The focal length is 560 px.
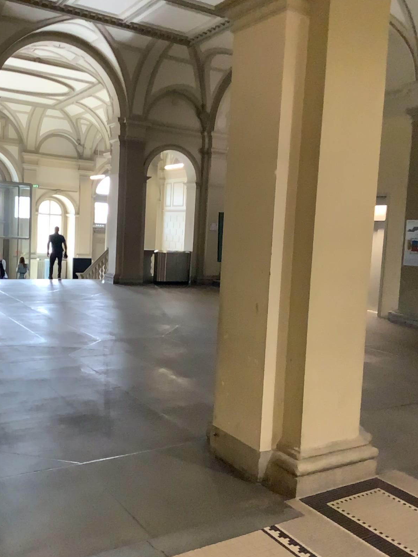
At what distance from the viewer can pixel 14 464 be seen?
3.77 m

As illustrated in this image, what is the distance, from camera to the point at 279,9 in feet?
11.7

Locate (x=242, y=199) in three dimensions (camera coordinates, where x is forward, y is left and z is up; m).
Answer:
(3.87, -0.23, 0.54)

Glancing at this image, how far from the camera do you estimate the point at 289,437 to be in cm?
377

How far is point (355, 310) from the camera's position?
12.3 ft

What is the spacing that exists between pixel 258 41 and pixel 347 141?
2.96 ft

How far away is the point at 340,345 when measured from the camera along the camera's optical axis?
3739mm

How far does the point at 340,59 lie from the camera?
354 centimetres

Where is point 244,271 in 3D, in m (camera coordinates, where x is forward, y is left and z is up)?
(3.87, -0.25, 0.05)

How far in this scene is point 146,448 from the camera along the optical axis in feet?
13.8

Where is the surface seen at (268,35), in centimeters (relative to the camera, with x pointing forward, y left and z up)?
(366, -39, 159)

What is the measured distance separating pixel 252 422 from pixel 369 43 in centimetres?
261

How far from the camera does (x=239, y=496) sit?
3.51 metres

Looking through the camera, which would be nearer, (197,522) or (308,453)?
(197,522)

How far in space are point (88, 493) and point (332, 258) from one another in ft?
6.94

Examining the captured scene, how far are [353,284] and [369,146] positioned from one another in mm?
928

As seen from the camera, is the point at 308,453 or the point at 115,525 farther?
the point at 308,453

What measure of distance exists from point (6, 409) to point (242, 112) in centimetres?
314

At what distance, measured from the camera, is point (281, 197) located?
369 cm

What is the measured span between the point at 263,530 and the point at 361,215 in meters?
2.03
